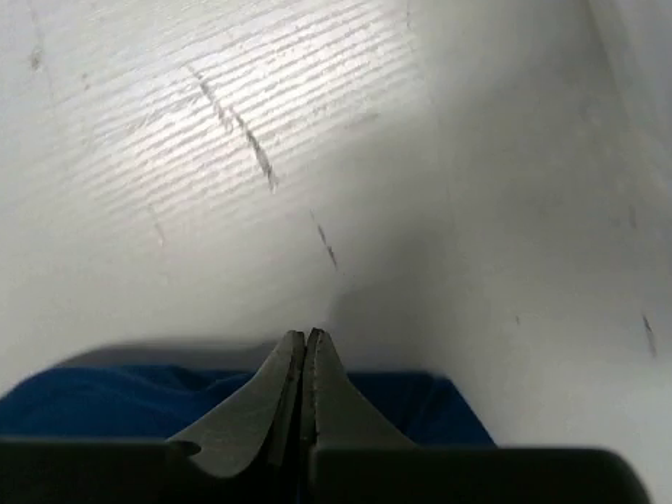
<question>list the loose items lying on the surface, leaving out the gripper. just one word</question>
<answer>cloth</answer>
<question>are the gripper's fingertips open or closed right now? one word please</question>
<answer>closed</answer>
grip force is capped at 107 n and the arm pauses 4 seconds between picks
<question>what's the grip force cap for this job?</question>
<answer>107 n</answer>
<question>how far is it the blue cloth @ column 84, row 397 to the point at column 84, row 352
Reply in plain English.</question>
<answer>Just about 0.014 m.</answer>
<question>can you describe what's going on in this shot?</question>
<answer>the camera looks down past a gripper at a pale, scuffed surface with a few dark scratch marks on it. some blue fabric lies at the bottom, partly hidden behind the gripper's fingers. there's a bright glare toward the upper left and a soft shadow to the right of the middle.</answer>
